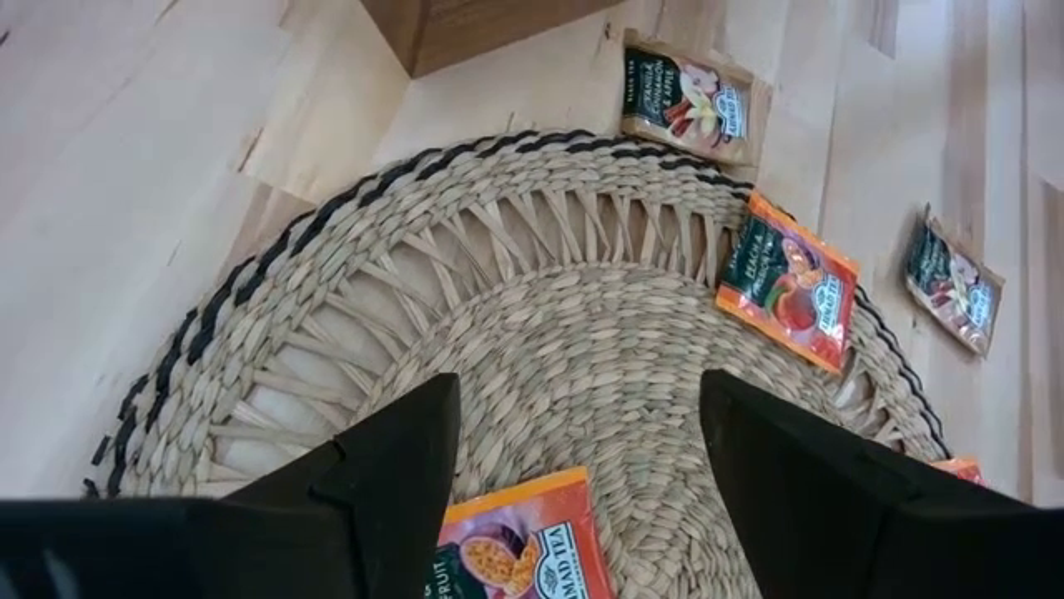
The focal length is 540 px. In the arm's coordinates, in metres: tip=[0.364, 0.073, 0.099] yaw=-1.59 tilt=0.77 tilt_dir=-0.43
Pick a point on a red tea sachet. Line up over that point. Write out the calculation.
Red tea sachet: at (788, 283)
Spot straight below the gripper: (472, 441)
Offset right in the picture ~ 0.148 m
Offset up in the picture ~ 0.076 m
Picture right, in the arm's axes = (cos(yaw), sin(yaw)) = (cos(-1.59), sin(-1.59)) = (-0.019, -1.000)
Picture up, in the arm's axes = (-sin(yaw), cos(yaw)) = (1.000, -0.019)
Move = offset right * picture right + offset up * picture up = 0.148 * (-0.019, -1.000) + 0.076 * (1.000, -0.019) = (0.073, -0.149) m
Target = tip + move = (0.364, 0.073) + (0.073, -0.149) = (0.437, -0.076) m
Distance to move = sqrt(0.073**2 + (-0.149)**2) = 0.166 m
Already lined up (within 0.02 m)? 0.166 >= 0.02, so no
